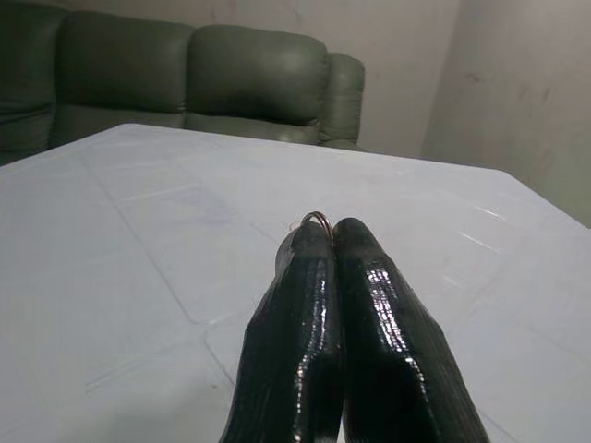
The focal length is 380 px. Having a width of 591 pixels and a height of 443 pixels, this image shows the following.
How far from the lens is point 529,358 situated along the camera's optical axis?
24.8cm

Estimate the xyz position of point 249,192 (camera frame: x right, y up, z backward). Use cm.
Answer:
(-5.2, 3.1, -47.8)

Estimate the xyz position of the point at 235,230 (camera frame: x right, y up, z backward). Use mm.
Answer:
(-55, -14, -377)

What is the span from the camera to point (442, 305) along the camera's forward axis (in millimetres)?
295

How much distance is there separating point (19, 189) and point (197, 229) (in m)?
0.21

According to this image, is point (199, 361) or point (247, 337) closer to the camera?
point (247, 337)

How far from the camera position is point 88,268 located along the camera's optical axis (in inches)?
11.35

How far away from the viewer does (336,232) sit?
0.10m

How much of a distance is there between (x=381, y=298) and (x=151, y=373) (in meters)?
0.18

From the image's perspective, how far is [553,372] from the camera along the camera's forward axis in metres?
0.24

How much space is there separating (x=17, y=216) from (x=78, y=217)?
0.05 m

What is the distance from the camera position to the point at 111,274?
0.932 feet

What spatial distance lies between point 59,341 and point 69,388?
0.04 metres

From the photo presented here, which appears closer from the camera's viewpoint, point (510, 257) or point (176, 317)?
point (176, 317)

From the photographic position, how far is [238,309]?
0.26 meters

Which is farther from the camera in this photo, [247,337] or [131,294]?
[131,294]

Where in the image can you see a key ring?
(318,216)

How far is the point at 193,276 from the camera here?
29.4 cm
